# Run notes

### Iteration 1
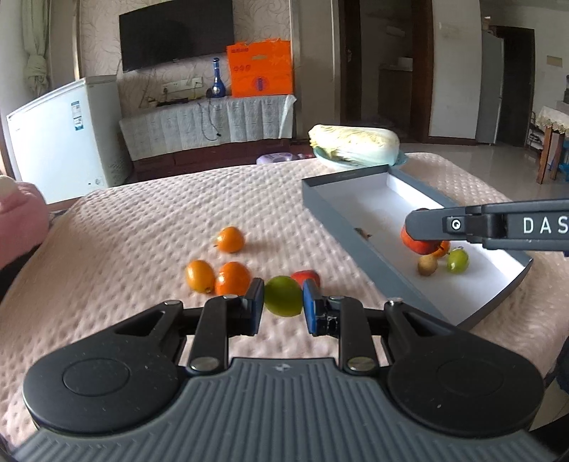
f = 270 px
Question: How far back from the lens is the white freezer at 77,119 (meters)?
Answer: 1.22 m

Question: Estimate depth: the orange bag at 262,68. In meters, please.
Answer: 1.51 m

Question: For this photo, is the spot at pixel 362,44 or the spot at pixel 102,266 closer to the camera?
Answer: the spot at pixel 102,266

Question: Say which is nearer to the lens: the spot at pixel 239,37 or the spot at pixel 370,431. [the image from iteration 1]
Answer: the spot at pixel 370,431

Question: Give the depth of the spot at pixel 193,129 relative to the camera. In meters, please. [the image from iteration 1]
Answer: 1.66 m


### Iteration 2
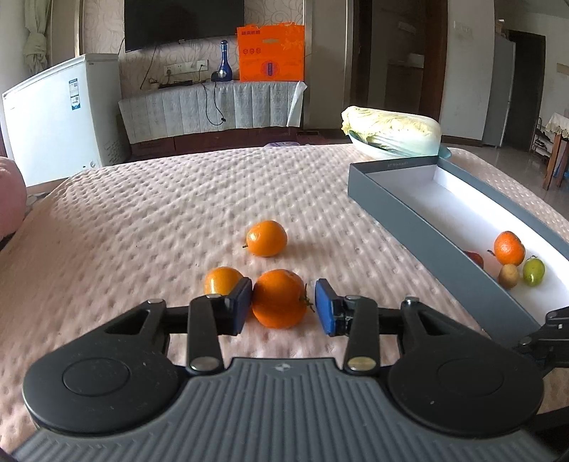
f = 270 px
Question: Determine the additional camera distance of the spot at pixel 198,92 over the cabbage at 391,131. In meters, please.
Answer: 1.03 m

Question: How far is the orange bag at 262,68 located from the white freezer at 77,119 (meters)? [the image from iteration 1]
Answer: 1.27 m

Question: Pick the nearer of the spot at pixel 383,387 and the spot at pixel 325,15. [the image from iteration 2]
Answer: the spot at pixel 383,387


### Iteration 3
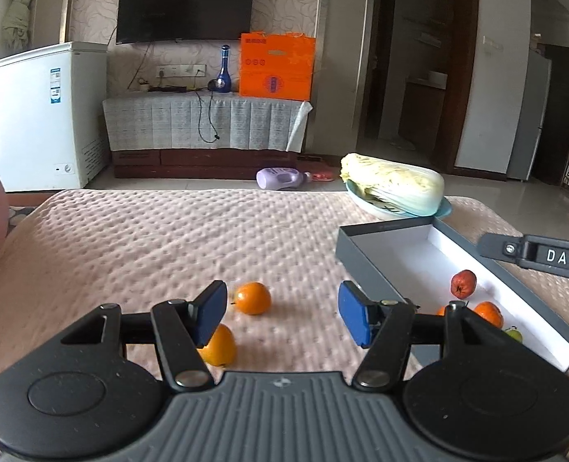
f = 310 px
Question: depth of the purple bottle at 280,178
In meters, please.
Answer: 1.72 m

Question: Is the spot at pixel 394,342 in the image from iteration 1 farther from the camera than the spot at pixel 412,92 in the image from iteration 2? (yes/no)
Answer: no


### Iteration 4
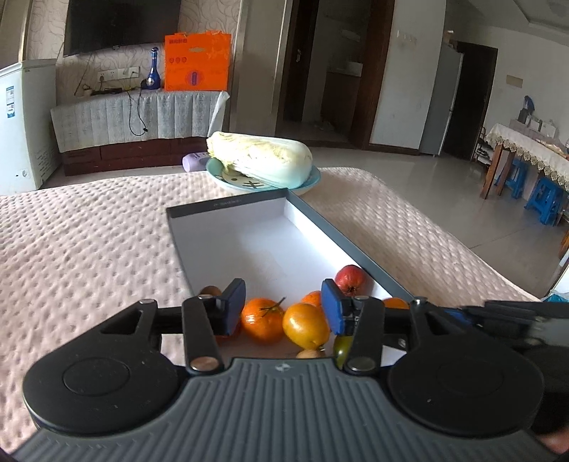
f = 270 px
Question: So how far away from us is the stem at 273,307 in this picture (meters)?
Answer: 0.20 m

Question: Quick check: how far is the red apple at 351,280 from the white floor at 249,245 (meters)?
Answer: 0.13 m

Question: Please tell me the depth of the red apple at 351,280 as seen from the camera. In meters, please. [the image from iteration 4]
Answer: 0.25 m

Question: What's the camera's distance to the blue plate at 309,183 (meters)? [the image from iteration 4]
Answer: 0.46 m

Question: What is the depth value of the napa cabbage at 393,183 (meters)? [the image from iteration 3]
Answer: 0.51 m

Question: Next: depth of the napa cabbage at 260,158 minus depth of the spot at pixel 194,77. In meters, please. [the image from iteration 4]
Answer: -0.97 m

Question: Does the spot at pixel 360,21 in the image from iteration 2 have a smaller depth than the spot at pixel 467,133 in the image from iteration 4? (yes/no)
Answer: yes

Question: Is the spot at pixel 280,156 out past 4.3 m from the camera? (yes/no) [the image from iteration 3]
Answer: no

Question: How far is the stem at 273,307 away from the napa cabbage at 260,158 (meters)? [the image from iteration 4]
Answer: 0.29 m

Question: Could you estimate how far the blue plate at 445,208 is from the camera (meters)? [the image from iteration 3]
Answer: 0.50 m

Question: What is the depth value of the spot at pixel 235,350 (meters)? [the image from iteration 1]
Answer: 0.21 m

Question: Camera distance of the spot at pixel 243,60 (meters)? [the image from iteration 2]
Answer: 1.42 m

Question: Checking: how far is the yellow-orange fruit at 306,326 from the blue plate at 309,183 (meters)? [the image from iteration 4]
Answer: 0.31 m

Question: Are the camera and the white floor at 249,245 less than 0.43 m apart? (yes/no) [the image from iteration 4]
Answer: yes

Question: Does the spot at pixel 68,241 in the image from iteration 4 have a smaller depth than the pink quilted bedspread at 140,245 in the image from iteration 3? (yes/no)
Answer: yes

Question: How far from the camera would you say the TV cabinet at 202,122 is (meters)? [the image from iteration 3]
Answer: 1.63 m

